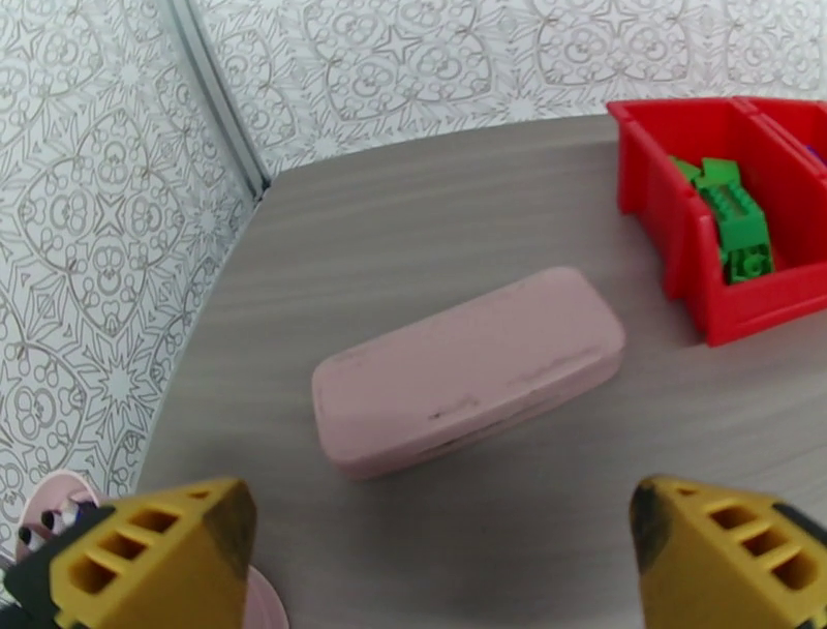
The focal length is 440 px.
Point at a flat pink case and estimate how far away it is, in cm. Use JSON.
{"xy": [470, 367], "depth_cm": 20.8}
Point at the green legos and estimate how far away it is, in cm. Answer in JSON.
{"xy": [737, 222], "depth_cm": 19.9}
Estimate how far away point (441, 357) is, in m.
0.22
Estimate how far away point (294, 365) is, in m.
0.28
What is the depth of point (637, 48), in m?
0.38
